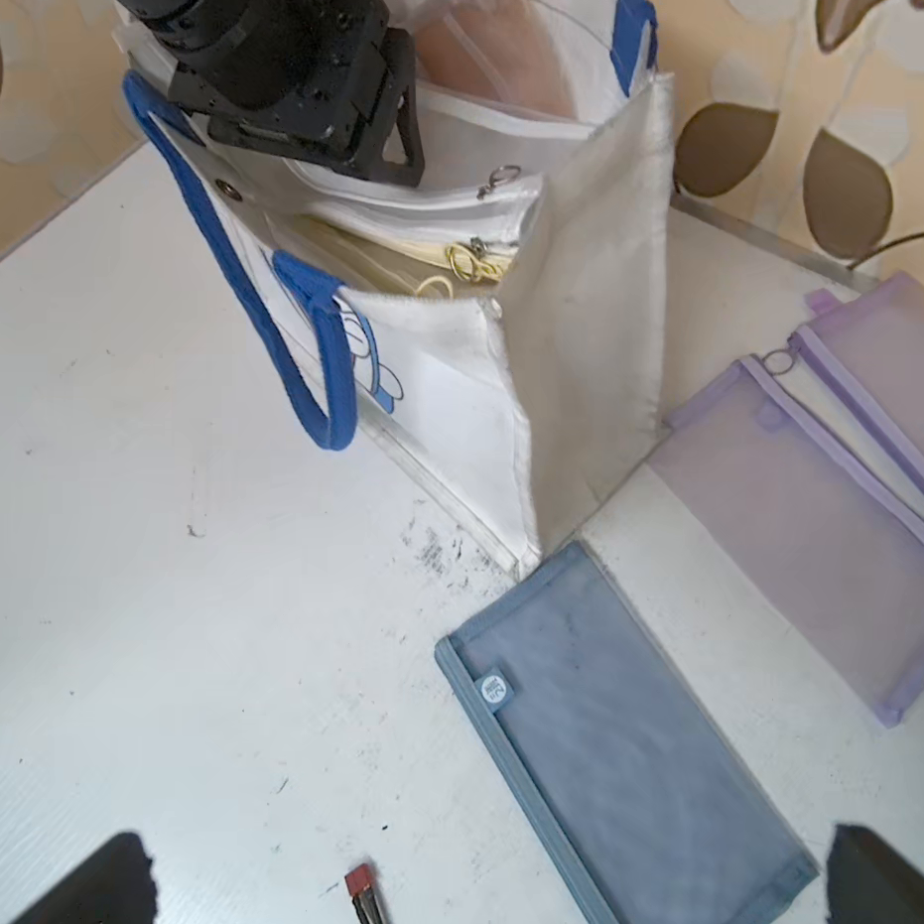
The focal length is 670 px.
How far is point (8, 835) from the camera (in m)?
0.405
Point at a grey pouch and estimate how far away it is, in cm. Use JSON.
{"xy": [682, 862], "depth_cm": 37.2}
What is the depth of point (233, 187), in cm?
32.1
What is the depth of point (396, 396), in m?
0.344
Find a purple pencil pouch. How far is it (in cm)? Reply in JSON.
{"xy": [887, 590], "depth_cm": 42.7}
